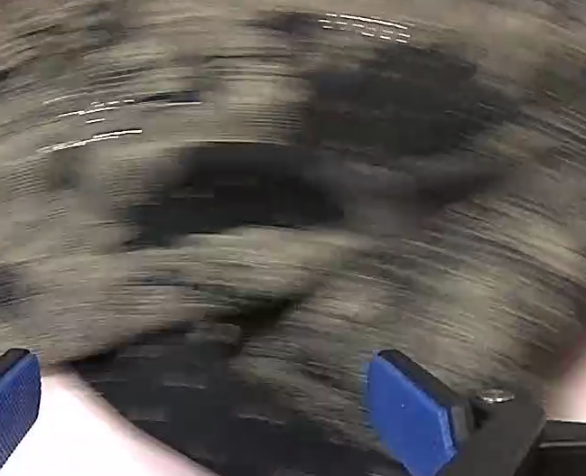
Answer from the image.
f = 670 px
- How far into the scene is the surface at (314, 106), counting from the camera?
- 28.9 cm
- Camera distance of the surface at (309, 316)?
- 22.2 cm
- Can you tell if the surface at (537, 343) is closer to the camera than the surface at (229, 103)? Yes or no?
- yes
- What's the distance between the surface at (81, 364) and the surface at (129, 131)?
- 11.8 cm
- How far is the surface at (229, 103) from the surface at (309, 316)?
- 11.9 cm
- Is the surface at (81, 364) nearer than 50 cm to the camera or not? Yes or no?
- yes
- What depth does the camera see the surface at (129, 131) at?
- 29.3 cm
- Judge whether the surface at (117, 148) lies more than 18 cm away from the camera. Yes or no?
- yes
